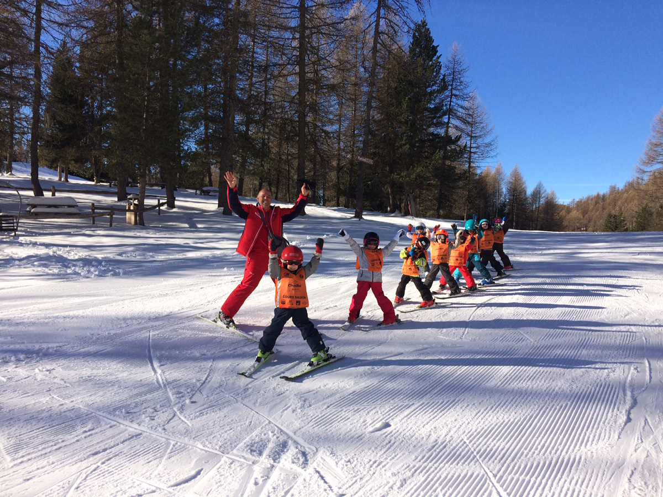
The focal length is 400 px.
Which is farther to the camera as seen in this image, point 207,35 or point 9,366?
point 207,35

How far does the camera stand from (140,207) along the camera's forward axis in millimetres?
15531

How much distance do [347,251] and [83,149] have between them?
1877 centimetres

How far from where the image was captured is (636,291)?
748 centimetres

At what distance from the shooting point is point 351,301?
697 cm

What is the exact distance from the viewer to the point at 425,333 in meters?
5.41

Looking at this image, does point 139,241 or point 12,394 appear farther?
point 139,241

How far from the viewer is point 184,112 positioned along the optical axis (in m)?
15.9

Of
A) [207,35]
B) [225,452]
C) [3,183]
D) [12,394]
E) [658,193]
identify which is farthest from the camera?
[658,193]

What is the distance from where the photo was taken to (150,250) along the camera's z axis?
10969mm

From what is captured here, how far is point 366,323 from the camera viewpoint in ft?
19.1

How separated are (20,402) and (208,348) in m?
1.80

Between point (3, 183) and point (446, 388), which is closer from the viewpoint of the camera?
point (446, 388)

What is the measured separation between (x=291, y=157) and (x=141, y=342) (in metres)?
24.8

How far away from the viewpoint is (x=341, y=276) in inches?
357

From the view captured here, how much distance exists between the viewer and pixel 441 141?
26734 mm

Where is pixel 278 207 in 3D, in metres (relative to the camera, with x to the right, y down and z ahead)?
(-0.73, -0.57, 5.52)

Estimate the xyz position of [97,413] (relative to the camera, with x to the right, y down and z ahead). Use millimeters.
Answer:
(-1909, 1346, 3246)

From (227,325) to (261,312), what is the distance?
0.92 meters

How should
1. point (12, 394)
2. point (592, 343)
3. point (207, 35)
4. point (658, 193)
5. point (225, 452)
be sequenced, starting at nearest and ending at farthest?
point (225, 452), point (12, 394), point (592, 343), point (207, 35), point (658, 193)

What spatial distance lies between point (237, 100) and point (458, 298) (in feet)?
44.6

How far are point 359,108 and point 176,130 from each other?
15.5 m

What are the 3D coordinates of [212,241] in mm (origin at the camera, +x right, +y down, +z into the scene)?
(-3862, -242, 12906)
